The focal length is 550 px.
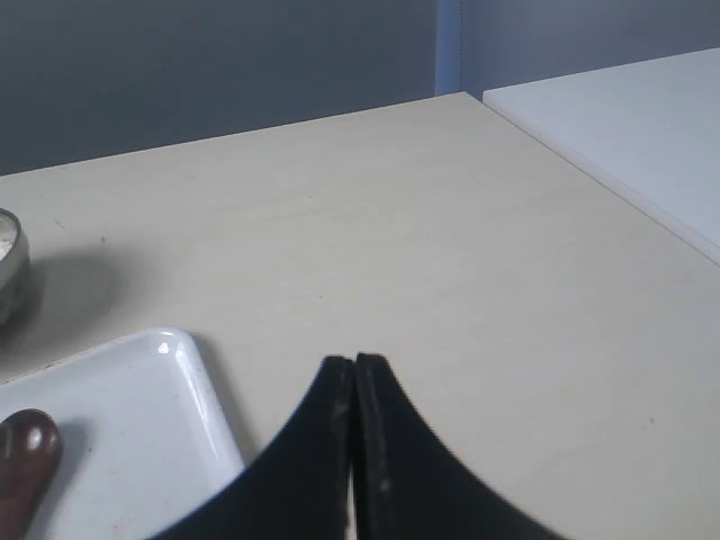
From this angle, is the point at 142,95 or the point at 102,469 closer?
the point at 102,469

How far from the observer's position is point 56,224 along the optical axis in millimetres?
520

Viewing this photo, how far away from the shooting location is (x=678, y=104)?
2.071 ft

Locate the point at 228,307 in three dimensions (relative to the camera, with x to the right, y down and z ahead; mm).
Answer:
(-96, 45, 408)

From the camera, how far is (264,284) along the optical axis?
0.428 metres

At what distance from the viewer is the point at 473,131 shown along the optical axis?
62.4 centimetres

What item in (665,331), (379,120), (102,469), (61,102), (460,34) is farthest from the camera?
(460,34)

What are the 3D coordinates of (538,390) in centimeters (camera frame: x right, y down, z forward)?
(10.6, 8.5, 32.9)

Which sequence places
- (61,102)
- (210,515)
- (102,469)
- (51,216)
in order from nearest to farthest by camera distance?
(210,515) → (102,469) → (51,216) → (61,102)

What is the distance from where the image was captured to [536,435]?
1.001 feet

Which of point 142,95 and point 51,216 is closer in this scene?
point 51,216

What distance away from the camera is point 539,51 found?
1.025 meters

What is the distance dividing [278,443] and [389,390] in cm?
2.4

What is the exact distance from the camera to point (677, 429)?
303mm

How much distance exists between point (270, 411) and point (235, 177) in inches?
12.05

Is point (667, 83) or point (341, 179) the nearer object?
point (341, 179)

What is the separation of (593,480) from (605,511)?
0.052 feet

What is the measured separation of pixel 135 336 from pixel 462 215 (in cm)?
28.1

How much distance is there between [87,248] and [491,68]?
2.531 ft

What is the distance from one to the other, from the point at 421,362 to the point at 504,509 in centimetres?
29.1

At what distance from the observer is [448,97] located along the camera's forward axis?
709mm

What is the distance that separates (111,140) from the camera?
83.4 centimetres

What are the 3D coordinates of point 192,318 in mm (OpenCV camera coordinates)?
(-119, 52, 401)
